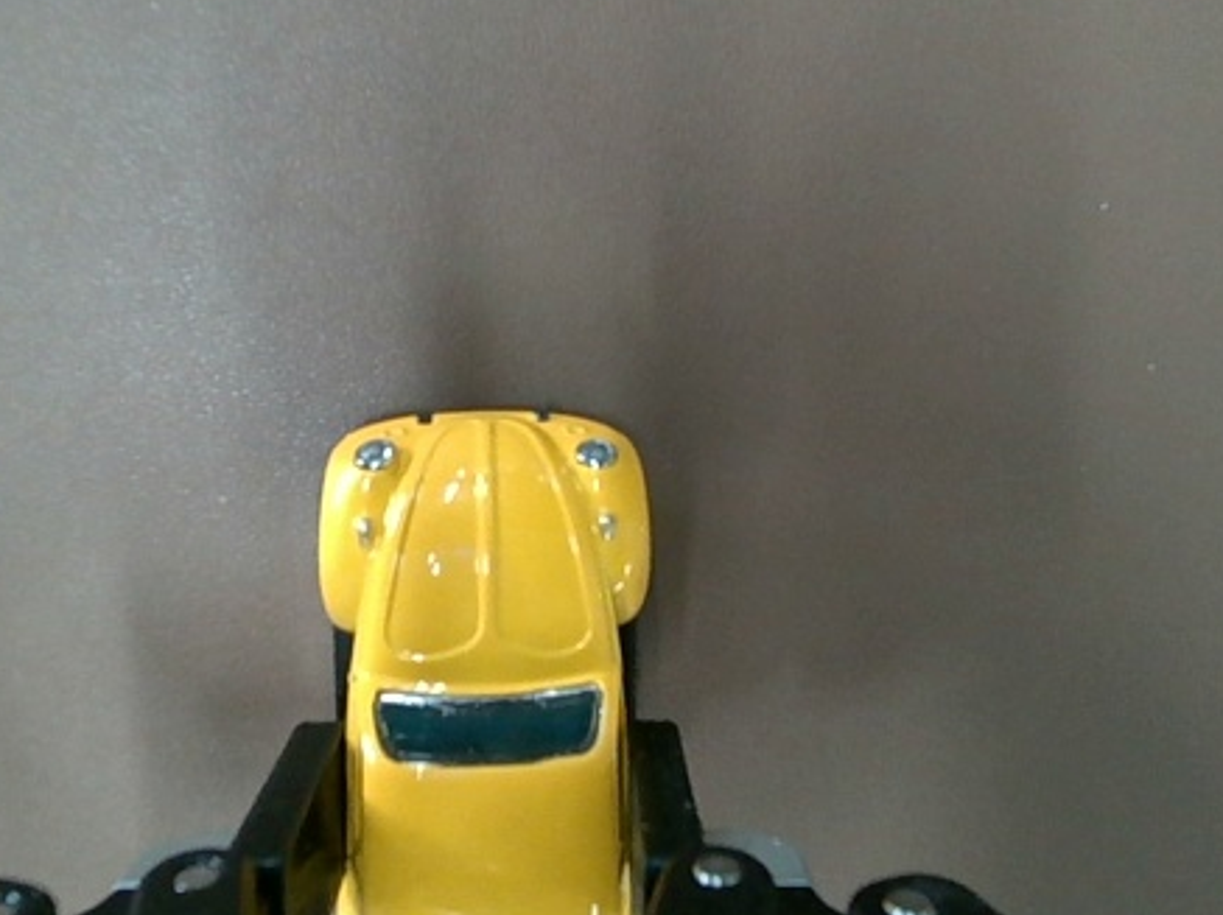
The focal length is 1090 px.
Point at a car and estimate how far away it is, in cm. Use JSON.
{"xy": [482, 723], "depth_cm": 13.5}
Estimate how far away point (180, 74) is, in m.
0.16
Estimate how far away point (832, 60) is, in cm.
16.5
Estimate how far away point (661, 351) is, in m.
0.17
